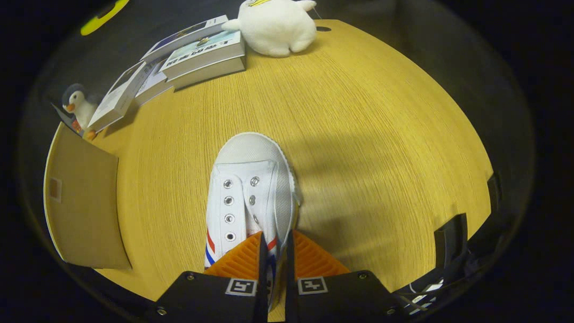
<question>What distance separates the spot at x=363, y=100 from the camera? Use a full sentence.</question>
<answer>The camera depth at the spot at x=363, y=100 is 23.8 cm.</answer>
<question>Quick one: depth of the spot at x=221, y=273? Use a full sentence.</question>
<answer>The distance between the camera and the spot at x=221, y=273 comes out to 7.9 cm.</answer>
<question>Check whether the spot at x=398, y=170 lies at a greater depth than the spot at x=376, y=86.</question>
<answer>no</answer>
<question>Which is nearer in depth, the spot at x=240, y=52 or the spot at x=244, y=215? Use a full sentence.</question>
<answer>When the spot at x=240, y=52 and the spot at x=244, y=215 are compared by distance to the camera, the closer is the spot at x=244, y=215.</answer>
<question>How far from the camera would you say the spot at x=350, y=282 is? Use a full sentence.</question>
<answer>The distance between the lens and the spot at x=350, y=282 is 6.5 cm.</answer>
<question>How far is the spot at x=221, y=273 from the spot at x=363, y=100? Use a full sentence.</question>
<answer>The 3D distance between the spot at x=221, y=273 and the spot at x=363, y=100 comes to 29.0 cm.</answer>
